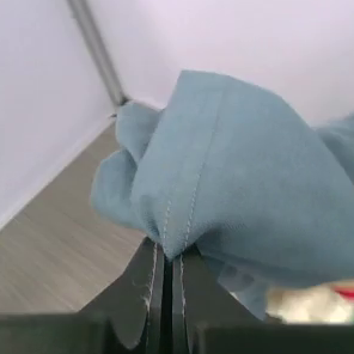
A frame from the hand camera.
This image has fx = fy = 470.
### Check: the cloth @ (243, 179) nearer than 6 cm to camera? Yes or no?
No

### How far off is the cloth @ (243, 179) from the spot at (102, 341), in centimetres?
10.4

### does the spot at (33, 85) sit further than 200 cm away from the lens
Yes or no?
No

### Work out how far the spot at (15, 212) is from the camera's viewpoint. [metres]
0.842

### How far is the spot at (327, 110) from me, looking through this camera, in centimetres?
64.8

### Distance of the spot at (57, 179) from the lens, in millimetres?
866

